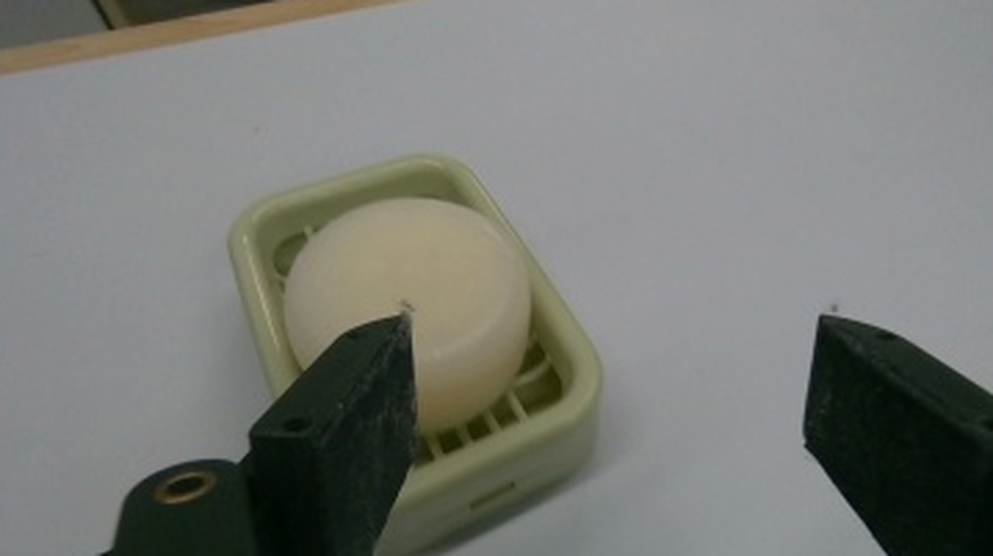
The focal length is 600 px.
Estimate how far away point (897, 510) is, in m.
0.080
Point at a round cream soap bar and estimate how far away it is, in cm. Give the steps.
Location: (410, 255)
Opposite edges: (306, 245), (521, 359)
Apparent size = √((521 - 306)² + (359 - 245)²) = 243 px
Actual size ≈ 7.0 cm
Depth = focal length · actual size / apparent size = 600 · 7.0 / 243 = 17.3 cm
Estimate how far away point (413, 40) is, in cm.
32.7
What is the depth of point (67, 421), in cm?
18.7
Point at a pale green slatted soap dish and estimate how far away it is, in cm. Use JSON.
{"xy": [504, 455], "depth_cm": 15.6}
